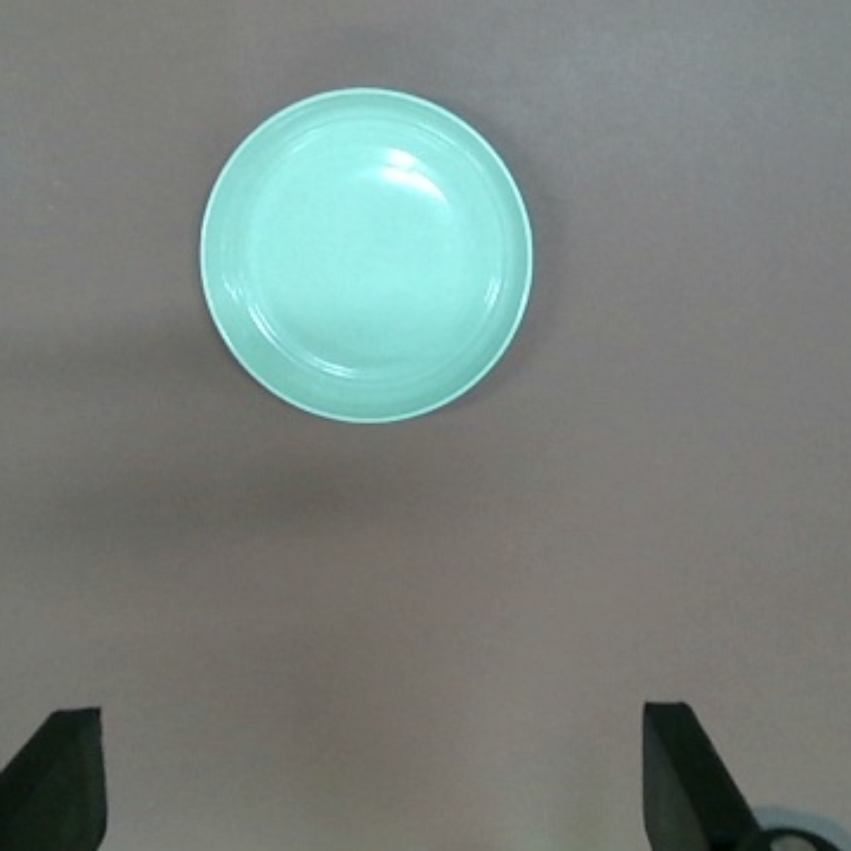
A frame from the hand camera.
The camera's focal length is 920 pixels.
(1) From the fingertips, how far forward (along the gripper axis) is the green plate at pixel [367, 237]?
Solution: 0.413 m
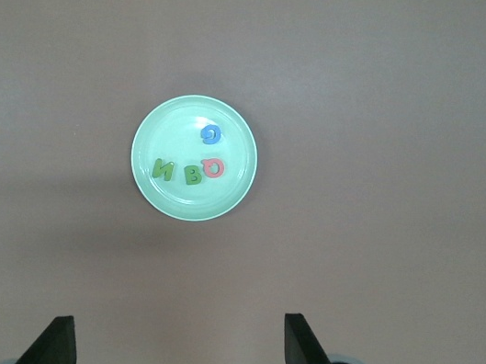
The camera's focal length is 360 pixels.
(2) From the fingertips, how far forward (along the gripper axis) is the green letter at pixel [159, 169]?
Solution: 0.426 m
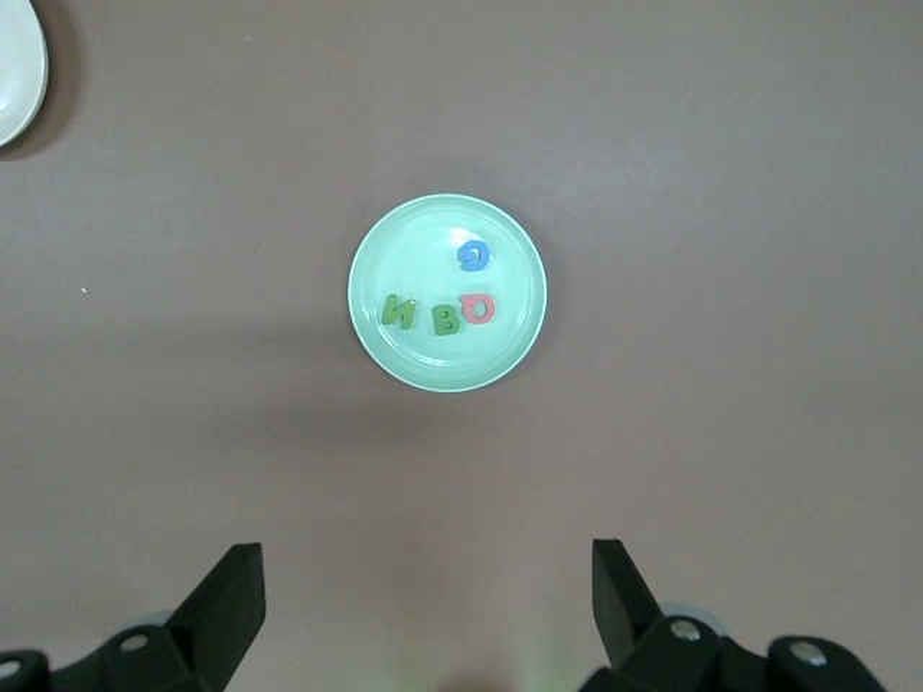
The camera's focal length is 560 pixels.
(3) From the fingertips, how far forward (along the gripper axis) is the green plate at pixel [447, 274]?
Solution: 0.423 m
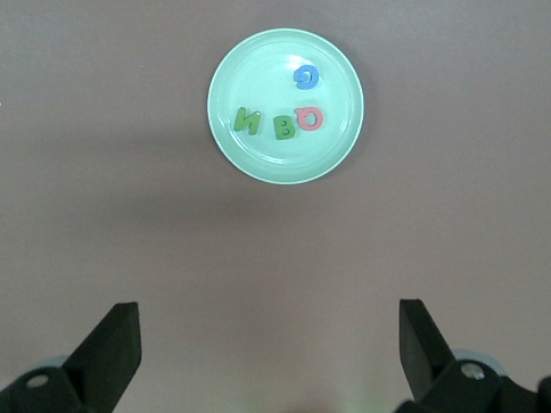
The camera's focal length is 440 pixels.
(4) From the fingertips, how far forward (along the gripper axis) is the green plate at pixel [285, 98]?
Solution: 0.425 m
